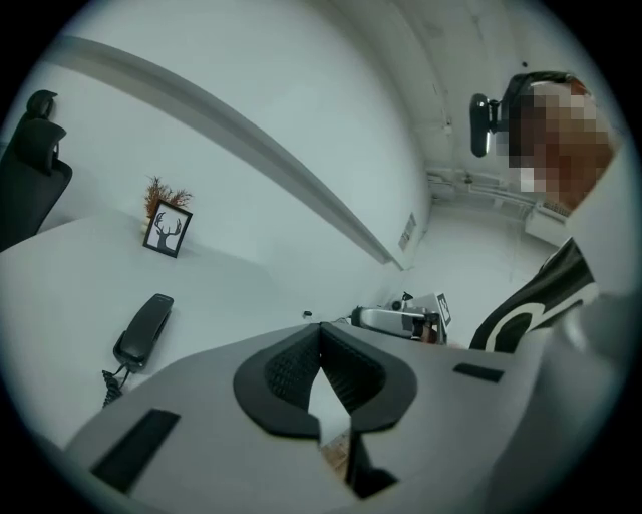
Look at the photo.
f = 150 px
viewer distance to point x=270, y=243 - 3.3 ft.
viewer distance to point x=336, y=232 - 4.5 ft.
viewer distance to point x=445, y=151 - 4.6 ft.
viewer distance to point x=240, y=282 - 2.1 ft.
